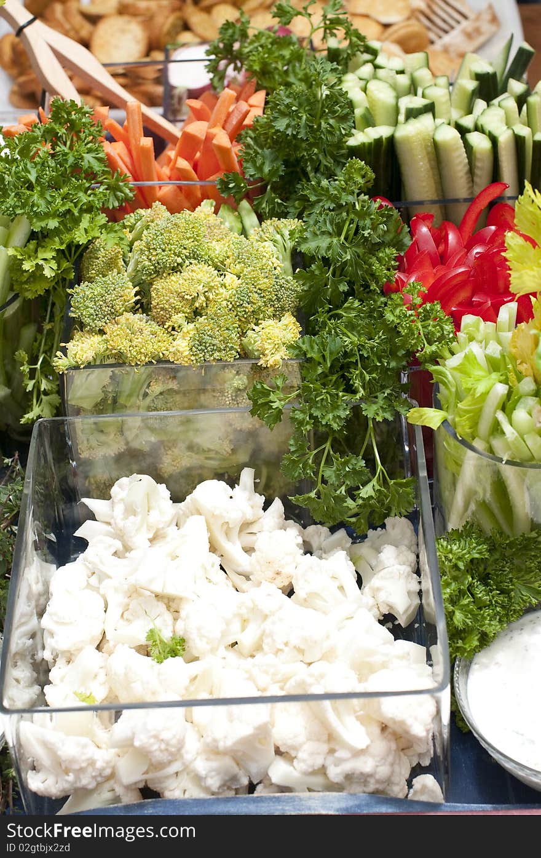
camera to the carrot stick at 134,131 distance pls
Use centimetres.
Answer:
The camera is 82.5 cm from the carrot stick at 134,131.
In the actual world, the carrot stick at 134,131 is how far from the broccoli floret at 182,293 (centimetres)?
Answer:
Close to 16.8 cm.
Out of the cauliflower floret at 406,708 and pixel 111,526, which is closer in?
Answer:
The cauliflower floret at 406,708 is closest.
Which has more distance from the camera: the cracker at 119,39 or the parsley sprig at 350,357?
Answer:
The cracker.
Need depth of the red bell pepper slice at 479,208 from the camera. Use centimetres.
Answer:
It's 77.8 cm away.
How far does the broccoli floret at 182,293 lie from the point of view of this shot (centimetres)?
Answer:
It's about 71.4 cm away.
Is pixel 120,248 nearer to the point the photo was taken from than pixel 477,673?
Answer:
no
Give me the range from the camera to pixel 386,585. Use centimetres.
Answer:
Maybe 65.7 cm.
